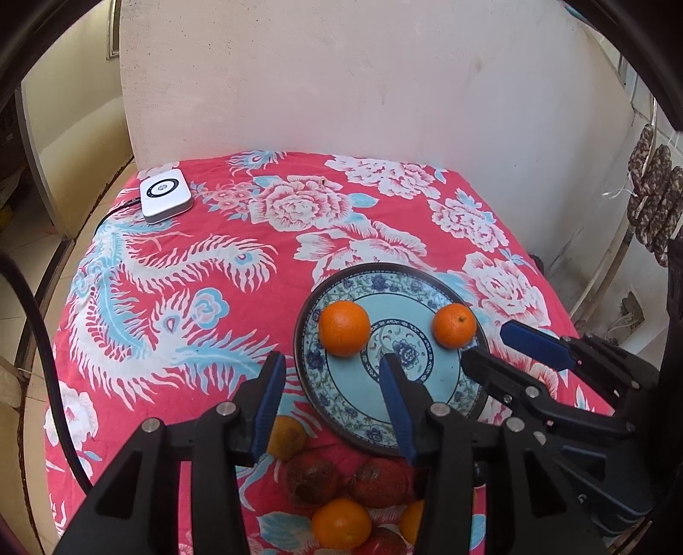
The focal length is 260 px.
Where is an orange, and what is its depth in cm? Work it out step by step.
Position in the image: (345, 320)
Edge pixels: (344, 300), (344, 356)
Apparent size = 356 - 300 = 56 px
True size ≈ 3.5 cm
Depth = focal length · true size / apparent size = 260 · 3.5 / 56 = 16.2 cm
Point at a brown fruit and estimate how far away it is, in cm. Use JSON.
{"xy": [378, 484], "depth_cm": 10.5}
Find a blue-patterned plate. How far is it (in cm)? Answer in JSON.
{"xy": [401, 299], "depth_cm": 20.9}
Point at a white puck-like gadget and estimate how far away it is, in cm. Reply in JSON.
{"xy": [164, 193], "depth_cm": 23.8}
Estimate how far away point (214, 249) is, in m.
0.218
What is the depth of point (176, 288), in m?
0.189
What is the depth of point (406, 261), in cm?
24.4
